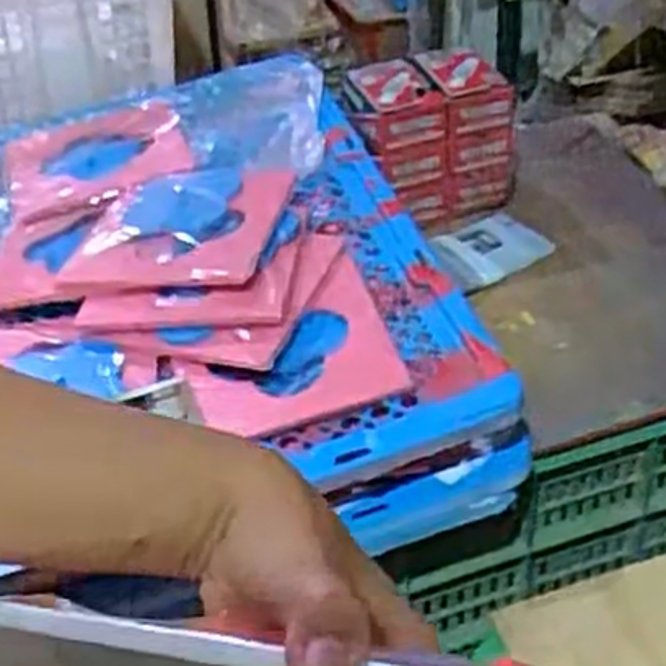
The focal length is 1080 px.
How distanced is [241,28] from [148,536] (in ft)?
5.490

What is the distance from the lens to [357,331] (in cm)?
74.0

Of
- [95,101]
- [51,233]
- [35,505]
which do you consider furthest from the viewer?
[95,101]

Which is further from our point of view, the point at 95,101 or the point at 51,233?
the point at 95,101

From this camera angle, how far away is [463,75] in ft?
3.037

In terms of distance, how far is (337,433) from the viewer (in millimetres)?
681

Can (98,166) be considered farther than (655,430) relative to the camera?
Yes

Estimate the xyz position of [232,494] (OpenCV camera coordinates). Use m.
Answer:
(-0.034, 0.055, 0.375)

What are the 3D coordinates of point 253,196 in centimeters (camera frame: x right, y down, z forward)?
(-5.9, -10.3, 80.6)

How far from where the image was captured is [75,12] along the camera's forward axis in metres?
0.942

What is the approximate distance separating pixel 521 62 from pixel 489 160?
896 millimetres

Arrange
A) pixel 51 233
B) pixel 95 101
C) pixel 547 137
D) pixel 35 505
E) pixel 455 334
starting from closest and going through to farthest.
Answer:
pixel 35 505
pixel 455 334
pixel 51 233
pixel 95 101
pixel 547 137

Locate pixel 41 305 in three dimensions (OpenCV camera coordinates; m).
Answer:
(-0.200, -0.020, 0.756)

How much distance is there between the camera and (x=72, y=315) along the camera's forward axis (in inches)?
29.62

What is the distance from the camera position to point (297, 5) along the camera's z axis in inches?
74.17

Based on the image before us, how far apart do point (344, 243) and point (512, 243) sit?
19.6cm

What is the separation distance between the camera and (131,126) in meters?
0.941

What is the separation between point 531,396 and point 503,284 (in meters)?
0.134

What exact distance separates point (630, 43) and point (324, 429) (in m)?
0.859

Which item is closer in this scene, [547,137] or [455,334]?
[455,334]

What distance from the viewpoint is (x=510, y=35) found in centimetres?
173.6

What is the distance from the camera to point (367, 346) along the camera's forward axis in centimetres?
73.2

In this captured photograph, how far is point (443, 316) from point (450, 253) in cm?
19.4
